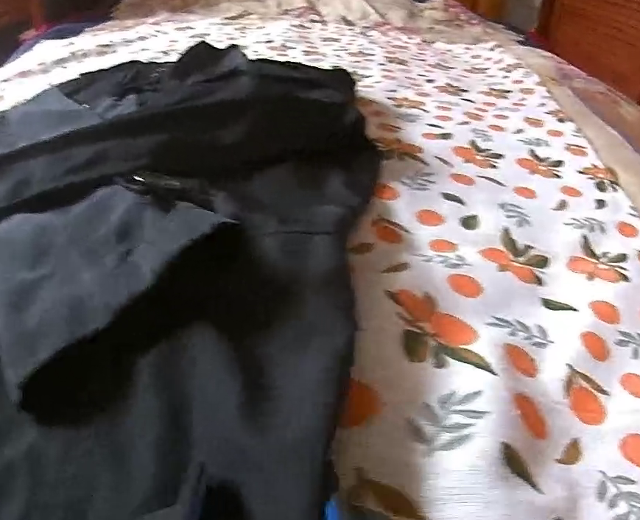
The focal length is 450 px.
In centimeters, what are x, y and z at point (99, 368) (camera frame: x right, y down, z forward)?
(-7.8, 3.6, 14.4)

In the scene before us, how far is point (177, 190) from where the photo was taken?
0.688 feet

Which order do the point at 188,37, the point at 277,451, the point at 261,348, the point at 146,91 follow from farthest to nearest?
the point at 188,37
the point at 146,91
the point at 261,348
the point at 277,451

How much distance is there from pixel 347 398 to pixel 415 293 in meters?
0.088

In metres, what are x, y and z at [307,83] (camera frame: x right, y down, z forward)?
(-0.008, -0.172, 0.416)

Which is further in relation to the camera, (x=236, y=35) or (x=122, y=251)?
(x=236, y=35)

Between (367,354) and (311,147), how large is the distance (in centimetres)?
20.2

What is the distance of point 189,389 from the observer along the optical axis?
139mm

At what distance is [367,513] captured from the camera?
0.089m

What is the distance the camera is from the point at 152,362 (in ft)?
0.478

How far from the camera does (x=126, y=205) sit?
213 millimetres

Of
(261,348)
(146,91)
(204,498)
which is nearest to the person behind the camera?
(204,498)

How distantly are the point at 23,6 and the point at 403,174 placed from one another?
1.993 meters

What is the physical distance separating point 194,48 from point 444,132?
1.287 feet

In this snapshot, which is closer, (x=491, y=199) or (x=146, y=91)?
(x=491, y=199)

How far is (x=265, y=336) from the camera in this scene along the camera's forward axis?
156 mm

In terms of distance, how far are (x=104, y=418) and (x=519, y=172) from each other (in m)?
0.391

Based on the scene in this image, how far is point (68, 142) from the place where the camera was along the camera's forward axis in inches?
11.38

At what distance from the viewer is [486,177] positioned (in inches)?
14.75

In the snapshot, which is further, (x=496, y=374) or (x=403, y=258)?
(x=403, y=258)

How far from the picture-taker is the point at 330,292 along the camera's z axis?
6.88 inches

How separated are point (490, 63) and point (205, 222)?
78.5cm

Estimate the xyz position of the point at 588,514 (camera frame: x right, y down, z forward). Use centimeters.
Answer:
(9.3, 7.6, 11.4)
